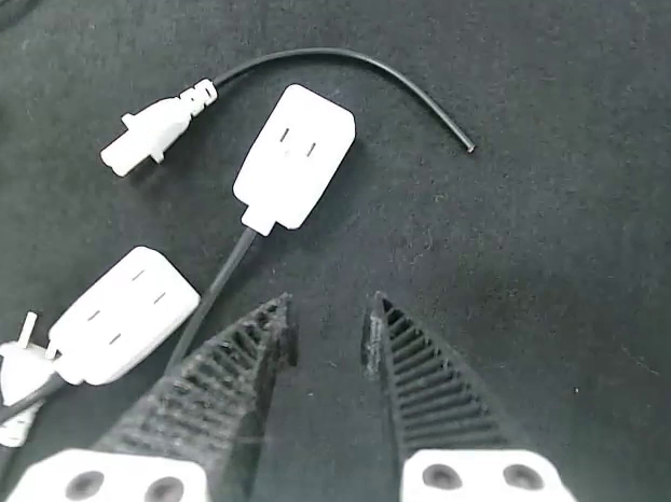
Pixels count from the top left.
point <218, 386> further from lens than point <422, 98>
True or false? Answer: false
Can you tell how far the white outlet socket at <296, 156> is from the camera in mm? Answer: The white outlet socket at <296, 156> sits about 184 millimetres away.
Find the distance between point <202, 281> and the camera. Answer in mm. Answer: 200 millimetres, roughly.
If you stretched a string from the white outlet socket at <296, 156> straight to point <509, 391>, how long would it be in mm? Answer: Close to 120 millimetres.
How far is it from point <218, 386> over to point <551, 70> in mm? Answer: I'd say 183 millimetres.
